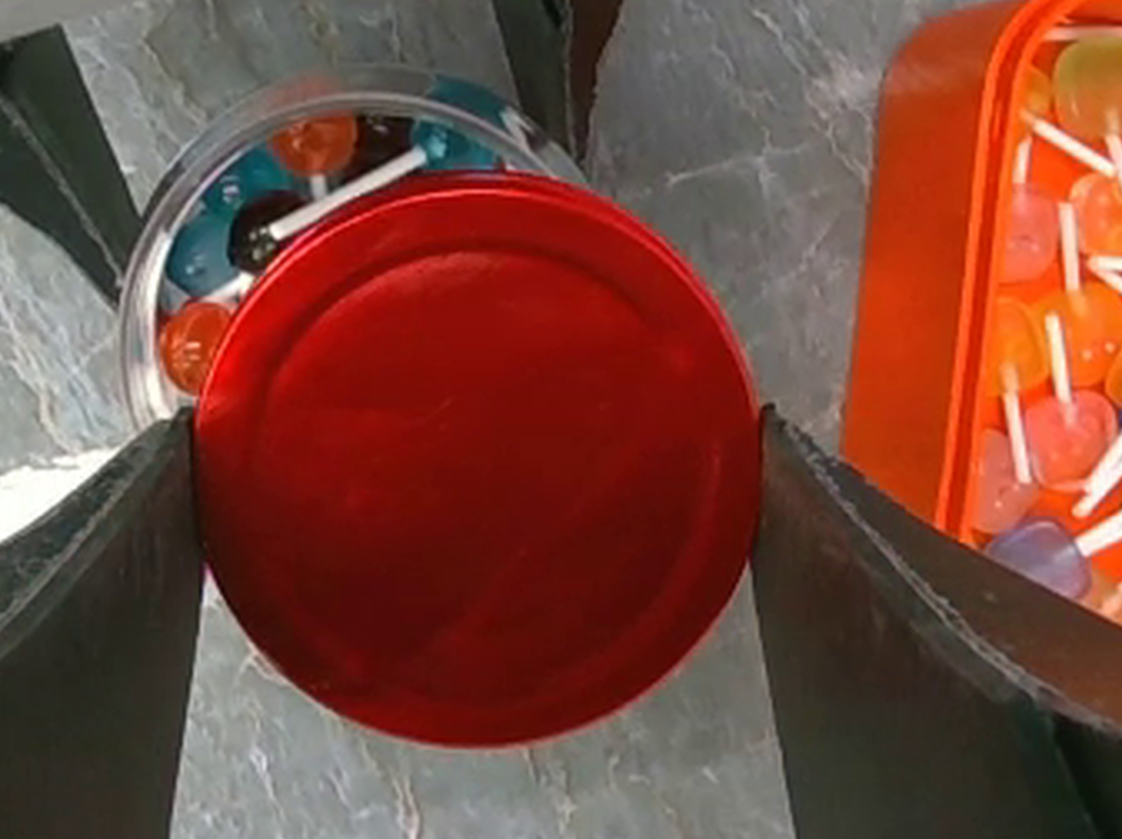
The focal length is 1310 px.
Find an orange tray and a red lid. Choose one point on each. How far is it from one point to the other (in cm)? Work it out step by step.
Orange tray: at (947, 124), depth ≈ 25.2 cm
Red lid: at (481, 407), depth ≈ 13.9 cm
Offset in the image plane ≈ 9.9 cm
Depth offset = 25.2 − 13.9 = 11.3 cm
Straight-line distance = √(offset in the image plane² + depth offset²) = √(9.9² + 11.3²) = 15.0 cm
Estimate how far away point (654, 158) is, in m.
0.284
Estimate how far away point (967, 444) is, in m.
0.236
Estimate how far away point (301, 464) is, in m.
0.139
